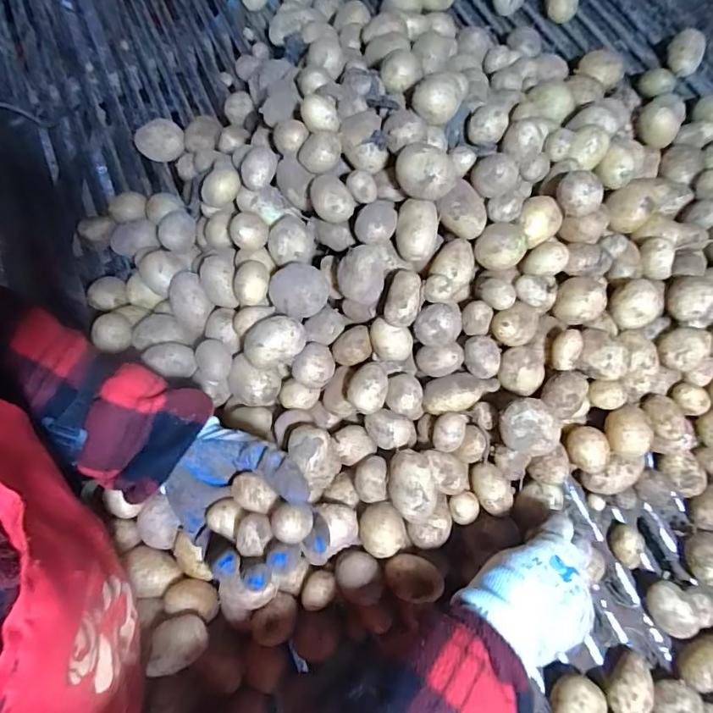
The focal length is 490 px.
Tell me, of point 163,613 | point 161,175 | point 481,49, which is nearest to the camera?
point 163,613

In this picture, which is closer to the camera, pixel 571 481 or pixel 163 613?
pixel 163 613

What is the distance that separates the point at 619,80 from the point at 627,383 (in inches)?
17.11

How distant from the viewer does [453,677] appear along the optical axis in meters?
0.31

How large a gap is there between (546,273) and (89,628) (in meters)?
0.47

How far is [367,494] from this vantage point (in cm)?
46.3

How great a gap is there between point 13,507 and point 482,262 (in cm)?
41.5

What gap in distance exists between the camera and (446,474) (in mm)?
469

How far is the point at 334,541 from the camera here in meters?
0.44

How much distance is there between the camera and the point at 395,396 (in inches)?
18.50

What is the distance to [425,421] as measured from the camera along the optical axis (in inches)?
19.48

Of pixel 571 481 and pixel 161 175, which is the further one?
pixel 161 175

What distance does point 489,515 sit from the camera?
1.578 ft

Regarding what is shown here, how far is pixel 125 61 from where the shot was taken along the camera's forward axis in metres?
0.76

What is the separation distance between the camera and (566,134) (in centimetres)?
49.0

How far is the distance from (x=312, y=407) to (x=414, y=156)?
265mm

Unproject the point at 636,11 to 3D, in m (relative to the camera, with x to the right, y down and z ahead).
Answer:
(0.411, -0.507, 0.717)

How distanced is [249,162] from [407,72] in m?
0.19

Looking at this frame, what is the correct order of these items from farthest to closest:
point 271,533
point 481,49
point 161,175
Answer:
point 161,175 → point 481,49 → point 271,533

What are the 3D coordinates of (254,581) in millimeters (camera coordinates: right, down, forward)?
(-70, 154, 334)

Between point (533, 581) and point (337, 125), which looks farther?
point (337, 125)

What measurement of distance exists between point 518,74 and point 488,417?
463 millimetres

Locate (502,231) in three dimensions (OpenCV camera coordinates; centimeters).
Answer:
(14.1, -12.1, 47.2)
